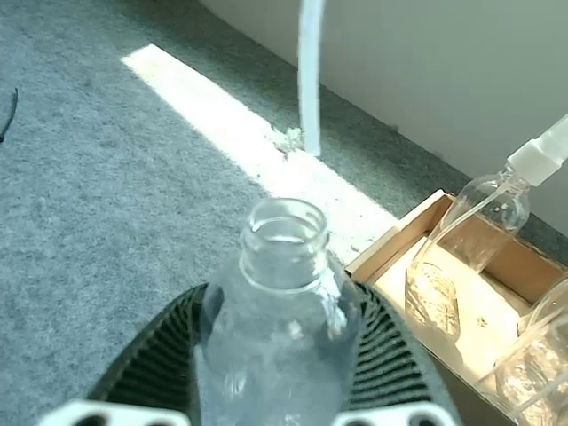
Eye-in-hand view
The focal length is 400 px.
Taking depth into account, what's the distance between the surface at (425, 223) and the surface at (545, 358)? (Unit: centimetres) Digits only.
12

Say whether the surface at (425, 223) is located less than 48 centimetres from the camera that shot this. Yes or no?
yes

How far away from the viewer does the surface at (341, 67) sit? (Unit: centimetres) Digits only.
51

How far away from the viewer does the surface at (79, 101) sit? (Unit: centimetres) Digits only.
36

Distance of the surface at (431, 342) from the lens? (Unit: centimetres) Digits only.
26

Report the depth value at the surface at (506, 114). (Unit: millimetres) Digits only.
407

